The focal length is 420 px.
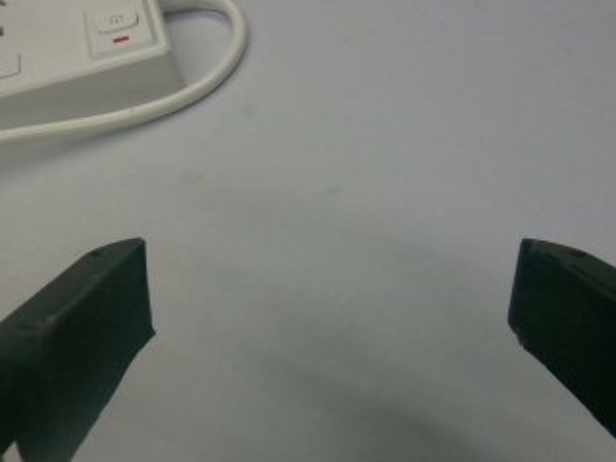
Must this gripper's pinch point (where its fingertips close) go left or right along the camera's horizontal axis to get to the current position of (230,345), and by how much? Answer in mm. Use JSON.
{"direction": "left", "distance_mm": 29}

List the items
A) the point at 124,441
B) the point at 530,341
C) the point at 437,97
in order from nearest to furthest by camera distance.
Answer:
the point at 530,341 < the point at 124,441 < the point at 437,97

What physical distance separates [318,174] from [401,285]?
5.5cm

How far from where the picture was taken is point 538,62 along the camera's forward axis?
0.644 ft

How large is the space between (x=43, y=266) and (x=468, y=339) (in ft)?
0.490

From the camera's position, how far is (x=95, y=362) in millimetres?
71

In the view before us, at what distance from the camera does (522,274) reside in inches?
3.55

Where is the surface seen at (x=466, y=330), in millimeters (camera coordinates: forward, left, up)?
(134, -50, -31)

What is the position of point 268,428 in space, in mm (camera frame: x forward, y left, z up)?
(120, 11, -57)

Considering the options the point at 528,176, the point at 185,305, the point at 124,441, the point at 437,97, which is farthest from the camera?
the point at 437,97

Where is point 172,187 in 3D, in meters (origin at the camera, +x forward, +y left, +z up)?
(0.165, 0.054, 0.017)

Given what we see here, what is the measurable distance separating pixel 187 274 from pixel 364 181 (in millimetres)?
75

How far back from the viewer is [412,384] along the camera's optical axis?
0.413 ft

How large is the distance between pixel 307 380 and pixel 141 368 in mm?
52

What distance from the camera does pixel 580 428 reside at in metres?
0.119

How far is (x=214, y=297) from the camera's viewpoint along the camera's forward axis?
14.1 cm

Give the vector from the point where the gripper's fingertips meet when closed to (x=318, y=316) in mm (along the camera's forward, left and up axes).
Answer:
(24, 1, -22)

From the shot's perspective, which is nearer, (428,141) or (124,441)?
(124,441)

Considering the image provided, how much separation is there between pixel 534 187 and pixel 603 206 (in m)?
0.024

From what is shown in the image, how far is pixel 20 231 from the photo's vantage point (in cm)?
15.6

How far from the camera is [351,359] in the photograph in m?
0.130

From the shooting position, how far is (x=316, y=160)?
0.170 m

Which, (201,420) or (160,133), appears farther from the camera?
(160,133)

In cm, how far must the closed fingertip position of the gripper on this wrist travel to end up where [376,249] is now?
4.2

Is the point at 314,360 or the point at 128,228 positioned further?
the point at 128,228

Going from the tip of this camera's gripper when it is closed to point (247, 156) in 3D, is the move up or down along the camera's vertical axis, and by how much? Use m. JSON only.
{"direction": "up", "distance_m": 0.037}

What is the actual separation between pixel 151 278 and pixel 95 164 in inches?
2.46
